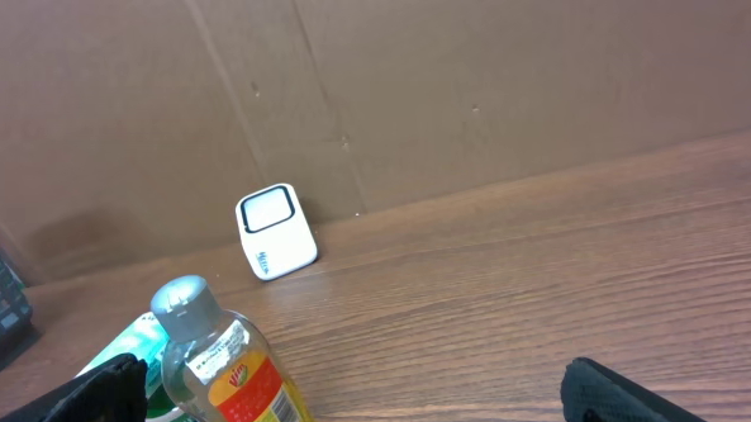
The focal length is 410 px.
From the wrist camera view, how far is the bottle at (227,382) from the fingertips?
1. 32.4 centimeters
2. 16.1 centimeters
2. 16.1 centimeters
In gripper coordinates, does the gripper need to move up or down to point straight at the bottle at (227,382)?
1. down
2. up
1. down
